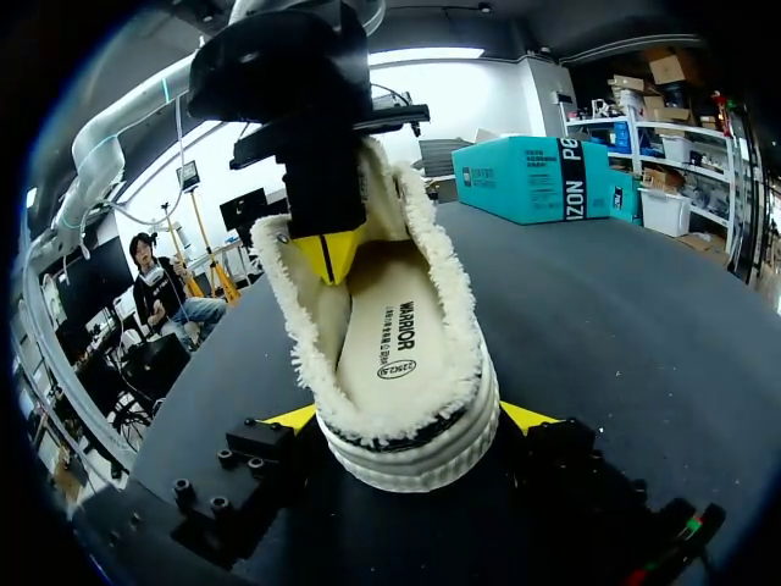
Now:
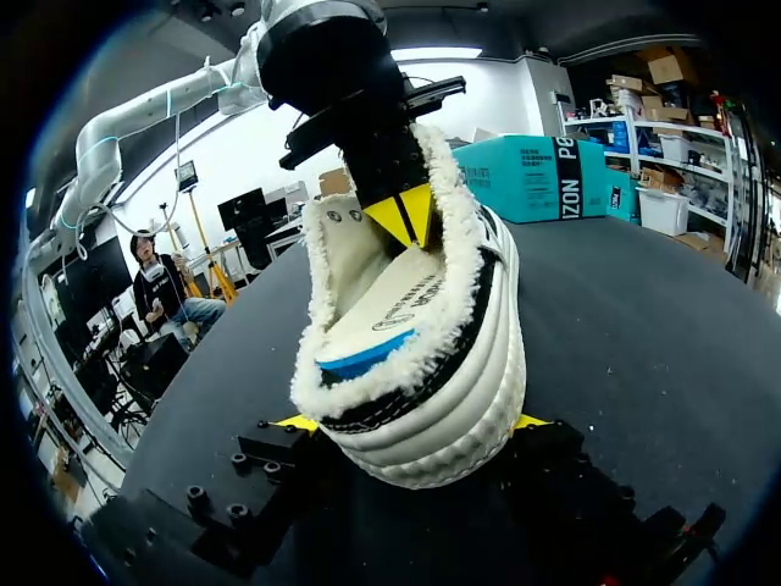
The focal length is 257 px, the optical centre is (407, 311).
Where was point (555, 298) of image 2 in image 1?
[563, 300]
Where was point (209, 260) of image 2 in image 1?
[211, 260]
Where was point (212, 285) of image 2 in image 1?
[214, 284]
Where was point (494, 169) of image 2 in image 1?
[499, 169]
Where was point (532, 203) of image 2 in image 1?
[537, 204]
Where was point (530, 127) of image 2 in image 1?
[532, 127]
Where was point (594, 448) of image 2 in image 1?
[606, 445]
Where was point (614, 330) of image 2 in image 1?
[621, 331]
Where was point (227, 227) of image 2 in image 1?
[229, 227]
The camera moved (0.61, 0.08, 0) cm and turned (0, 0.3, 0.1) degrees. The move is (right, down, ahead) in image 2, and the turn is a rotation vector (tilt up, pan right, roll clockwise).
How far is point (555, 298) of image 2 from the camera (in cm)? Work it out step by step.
Match in image 1: (563, 300)
Lens distortion: too large to triangulate
Depth ≈ 17.4 cm
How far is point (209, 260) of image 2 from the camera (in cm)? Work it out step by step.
Match in image 1: (211, 260)
Lens distortion: too large to triangulate
Depth ≈ 237.7 cm
